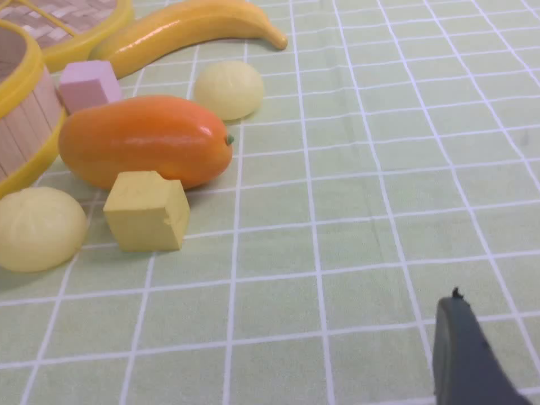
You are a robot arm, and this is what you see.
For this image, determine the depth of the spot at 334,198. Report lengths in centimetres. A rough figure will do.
35 cm
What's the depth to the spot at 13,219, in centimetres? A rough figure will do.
30 cm
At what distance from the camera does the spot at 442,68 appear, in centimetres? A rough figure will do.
46 cm
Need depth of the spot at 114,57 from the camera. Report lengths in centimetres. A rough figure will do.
48 cm
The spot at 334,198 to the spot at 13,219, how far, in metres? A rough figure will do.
0.19 m
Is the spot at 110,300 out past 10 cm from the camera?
yep
